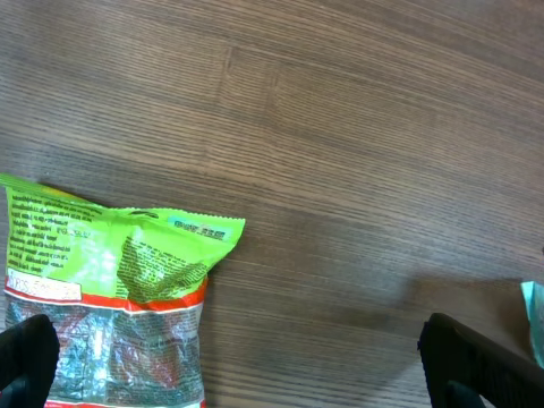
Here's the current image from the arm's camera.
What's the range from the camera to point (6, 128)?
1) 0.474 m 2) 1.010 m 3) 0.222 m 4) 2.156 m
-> 3
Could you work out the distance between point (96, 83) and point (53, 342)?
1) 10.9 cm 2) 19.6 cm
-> 2
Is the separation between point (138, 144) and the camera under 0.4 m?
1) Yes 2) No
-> 1
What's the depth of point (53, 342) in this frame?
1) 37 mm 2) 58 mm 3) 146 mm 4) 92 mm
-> 4
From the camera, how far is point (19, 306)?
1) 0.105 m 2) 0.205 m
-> 2
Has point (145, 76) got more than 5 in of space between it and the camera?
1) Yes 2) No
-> 1
